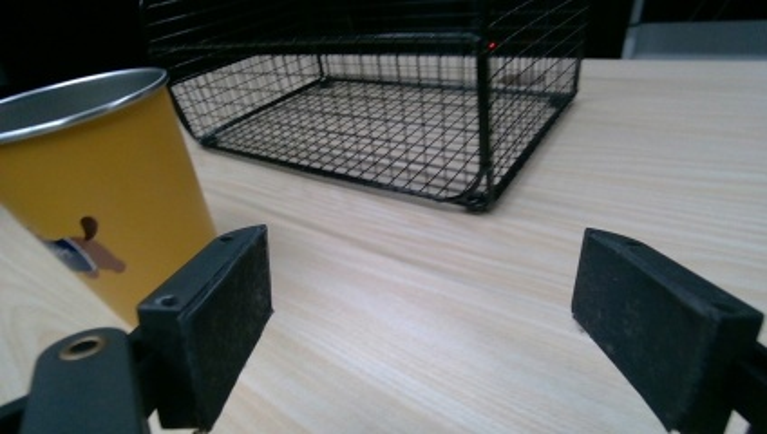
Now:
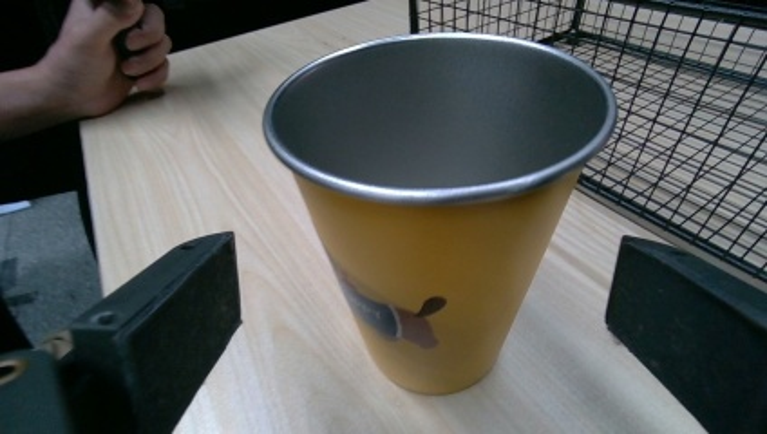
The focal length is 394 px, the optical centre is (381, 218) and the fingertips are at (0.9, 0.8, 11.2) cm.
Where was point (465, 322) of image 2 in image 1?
[129, 238]
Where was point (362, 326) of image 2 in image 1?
[81, 280]
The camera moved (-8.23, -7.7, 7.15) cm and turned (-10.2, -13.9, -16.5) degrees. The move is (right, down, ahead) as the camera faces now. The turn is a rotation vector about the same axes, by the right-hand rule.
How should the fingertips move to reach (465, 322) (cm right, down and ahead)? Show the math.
In image 1: (129, 238)
Lens distortion: small
Corrected for the turn = (129, 238) rotated by (10.2, 13.9, 16.5) degrees = (257, 117)
Parallax in x = 257 - 465 = -208 px
Pixels from centre = 257 - 381 = -124 px
Depth = (focal length · move right - pixels from centre · move ahead) / parallax = (394 · (-8.23) - (-124) · 7.15) / (-208) = (-3242.62 - (-886.6)) / (-208) = -2356.02 / (-208) = 11.3 cm
Right of the camera = (x - centre x) · depth / focal length = (465 - 381) · 11.3 / 394 = 2.4 cm
Down from the camera = (y - centre y) · depth / focal length = (322 - 218) · 11.3 / 394 = 3.0 cm
Offset = (right, down, depth) - fingertips = (2.4, 3.0, 11.3) - (0.9, 0.8, 11.2) = (1.5, 2.2, 0.1) cm
Would closing now pinch that exact spot? no
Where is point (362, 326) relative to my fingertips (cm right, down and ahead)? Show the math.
In image 1: (81, 280)
Lens distortion: small
Corrected for the turn = (81, 280) rotated by (10.2, 13.9, 16.5) degrees = (214, 143)
Parallax in y = 143 - 326 = -183 px
Pixels from centre = 143 - 218 = -75 px
Depth = (focal length · move down - pixels from centre · move ahead) / parallax = (394 · (-7.7) - (-75) · 7.15) / (-183) = (-3033.8 - (-536.25)) / (-183) = -2497.55 / (-183) = 13.6 cm
Right of the camera = (x - centre x) · depth / focal length = (362 - 381) · 13.6 / 394 = -0.7 cm
Down from the camera = (y - centre y) · depth / focal length = (326 - 218) · 13.6 / 394 = 3.7 cm
Offset = (right, down, depth) - fingertips = (-0.7, 3.7, 13.6) - (0.9, 0.8, 11.2) = (-1.6, 2.9, 2.4) cm
Would closing now pinch that exact spot? no
